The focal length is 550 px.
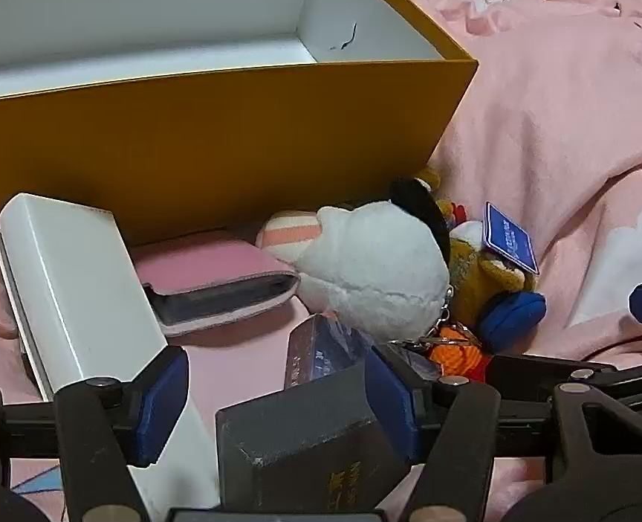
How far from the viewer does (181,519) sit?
2.45 inches

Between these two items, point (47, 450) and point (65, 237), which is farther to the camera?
point (65, 237)

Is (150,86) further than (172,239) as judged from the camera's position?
No

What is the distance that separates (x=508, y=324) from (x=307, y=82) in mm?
172

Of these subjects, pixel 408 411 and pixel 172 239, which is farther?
pixel 172 239

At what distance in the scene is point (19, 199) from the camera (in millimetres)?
218

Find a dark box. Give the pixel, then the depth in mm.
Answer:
(303, 444), 174 mm

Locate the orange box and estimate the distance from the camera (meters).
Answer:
(200, 131), 0.274 meters

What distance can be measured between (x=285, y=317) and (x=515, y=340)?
0.134 m

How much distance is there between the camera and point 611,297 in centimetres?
29.3

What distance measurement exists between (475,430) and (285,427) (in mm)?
104

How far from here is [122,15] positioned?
0.406 m

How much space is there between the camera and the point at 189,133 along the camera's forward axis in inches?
10.65

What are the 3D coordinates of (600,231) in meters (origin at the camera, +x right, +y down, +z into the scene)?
(0.177, -0.016, 0.319)

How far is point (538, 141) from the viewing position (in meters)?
0.361

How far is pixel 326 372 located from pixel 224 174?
0.128m

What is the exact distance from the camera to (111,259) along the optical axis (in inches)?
9.67

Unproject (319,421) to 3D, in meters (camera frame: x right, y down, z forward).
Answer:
(0.000, 0.055, 0.183)

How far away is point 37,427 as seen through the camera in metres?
0.085
